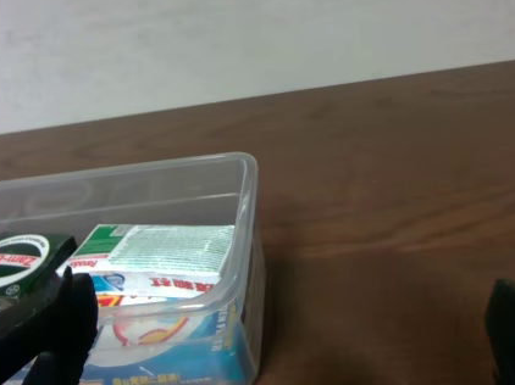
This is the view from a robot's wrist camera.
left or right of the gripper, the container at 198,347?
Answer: left
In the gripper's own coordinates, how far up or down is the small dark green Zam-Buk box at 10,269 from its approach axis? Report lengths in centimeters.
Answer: down: 11.2
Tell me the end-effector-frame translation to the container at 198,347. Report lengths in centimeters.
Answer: left: 5.2, down: 11.5, forward: 8.7
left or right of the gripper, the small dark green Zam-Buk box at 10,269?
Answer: left
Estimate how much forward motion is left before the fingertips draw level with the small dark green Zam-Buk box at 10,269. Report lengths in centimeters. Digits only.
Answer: 14.8
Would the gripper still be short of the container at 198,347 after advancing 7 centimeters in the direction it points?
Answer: Yes.
